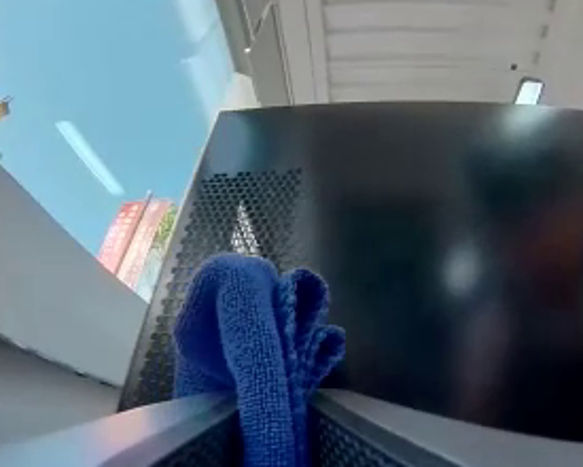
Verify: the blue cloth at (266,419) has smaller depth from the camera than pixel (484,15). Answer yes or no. yes
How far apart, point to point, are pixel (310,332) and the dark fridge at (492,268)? roughly 99 millimeters
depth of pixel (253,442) roughly 77 millimeters
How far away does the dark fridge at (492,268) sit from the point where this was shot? roughly 138 millimeters
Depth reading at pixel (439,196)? roughly 164 millimeters
